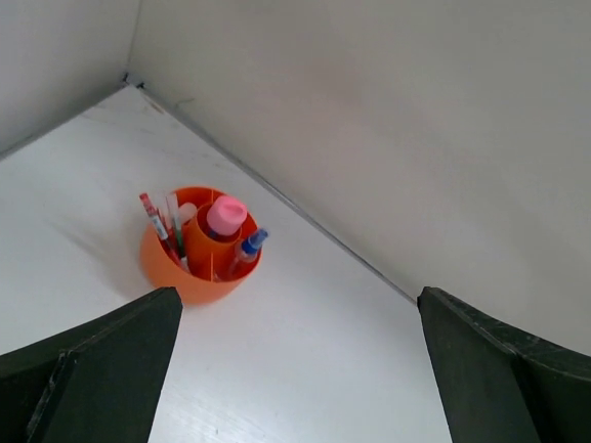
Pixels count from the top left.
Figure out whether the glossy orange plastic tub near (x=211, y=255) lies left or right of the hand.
Relative to the gripper, the glossy orange plastic tub near (x=211, y=255) is on the left.

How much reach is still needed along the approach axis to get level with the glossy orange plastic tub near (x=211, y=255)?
Along where the gripper points, the separation between its tips and the glossy orange plastic tub near (x=211, y=255) is 9.2 in.

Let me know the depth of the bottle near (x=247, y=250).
As far as I can tell, the bottle near (x=247, y=250) is 20.2 in from the camera.

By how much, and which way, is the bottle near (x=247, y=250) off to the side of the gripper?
The off-center distance of the bottle near (x=247, y=250) from the gripper centerline is 3.2 in left.

